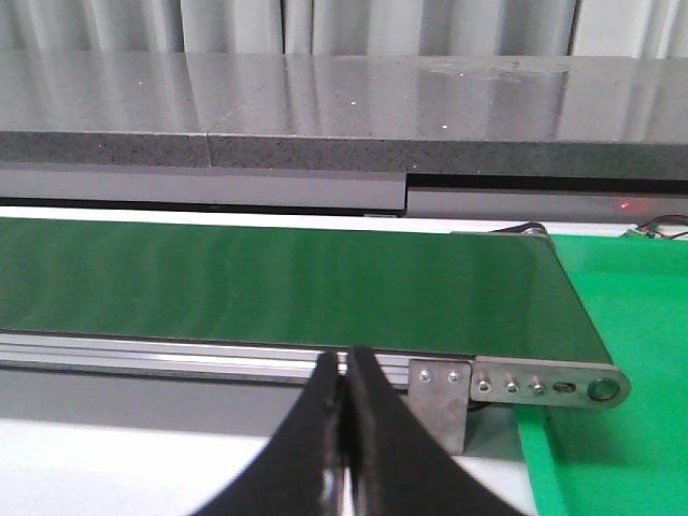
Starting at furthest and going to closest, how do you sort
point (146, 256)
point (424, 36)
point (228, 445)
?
point (424, 36), point (146, 256), point (228, 445)

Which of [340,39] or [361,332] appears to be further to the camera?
[340,39]

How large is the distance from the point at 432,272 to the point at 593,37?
3.059 feet

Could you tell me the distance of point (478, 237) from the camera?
1.341ft

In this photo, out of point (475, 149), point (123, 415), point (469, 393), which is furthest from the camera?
point (475, 149)

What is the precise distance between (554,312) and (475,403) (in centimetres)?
7.4

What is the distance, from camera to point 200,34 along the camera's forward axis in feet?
3.780

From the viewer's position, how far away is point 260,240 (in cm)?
41.4

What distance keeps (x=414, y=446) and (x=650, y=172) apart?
0.567 meters

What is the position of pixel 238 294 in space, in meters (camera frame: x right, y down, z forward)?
(-0.072, 0.031, 0.347)

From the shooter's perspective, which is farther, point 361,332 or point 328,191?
point 328,191

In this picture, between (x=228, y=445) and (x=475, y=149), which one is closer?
(x=228, y=445)

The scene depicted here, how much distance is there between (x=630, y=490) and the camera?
0.934 feet

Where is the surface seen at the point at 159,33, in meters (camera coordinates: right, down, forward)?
(-0.408, -0.461, 1.148)

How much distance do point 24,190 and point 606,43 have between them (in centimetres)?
106.1

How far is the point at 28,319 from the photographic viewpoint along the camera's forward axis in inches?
12.90

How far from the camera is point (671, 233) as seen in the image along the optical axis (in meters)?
0.549

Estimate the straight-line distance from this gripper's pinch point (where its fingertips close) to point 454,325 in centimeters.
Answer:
20.3

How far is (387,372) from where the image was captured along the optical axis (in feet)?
0.973

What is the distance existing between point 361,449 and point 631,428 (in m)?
0.308

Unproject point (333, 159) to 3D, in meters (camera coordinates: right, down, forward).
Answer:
(-0.016, -0.097, 0.583)

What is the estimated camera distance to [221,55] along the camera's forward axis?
1.094m

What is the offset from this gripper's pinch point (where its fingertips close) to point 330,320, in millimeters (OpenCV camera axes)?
(-11, 13, 201)

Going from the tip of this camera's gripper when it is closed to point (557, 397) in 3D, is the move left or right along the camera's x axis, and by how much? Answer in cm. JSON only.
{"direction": "right", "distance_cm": 11.1}

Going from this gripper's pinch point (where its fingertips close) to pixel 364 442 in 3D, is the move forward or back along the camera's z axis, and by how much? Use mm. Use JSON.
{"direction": "back", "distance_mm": 38}

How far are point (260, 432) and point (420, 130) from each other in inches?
15.04

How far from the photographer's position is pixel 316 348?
0.979ft
